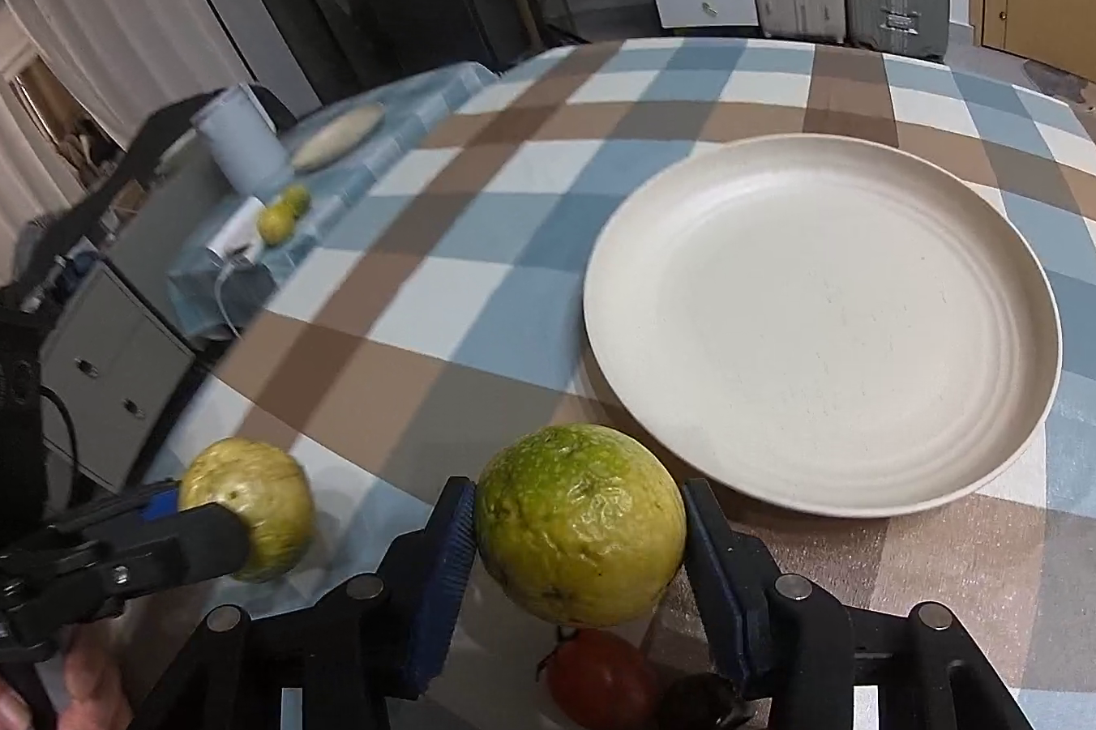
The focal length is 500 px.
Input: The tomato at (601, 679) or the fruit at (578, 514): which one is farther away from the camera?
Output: the tomato
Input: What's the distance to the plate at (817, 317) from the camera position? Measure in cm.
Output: 18.5 centimetres
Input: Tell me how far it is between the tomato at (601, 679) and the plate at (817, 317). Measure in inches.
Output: 6.1 inches
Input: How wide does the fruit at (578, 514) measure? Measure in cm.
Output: 4.5 centimetres
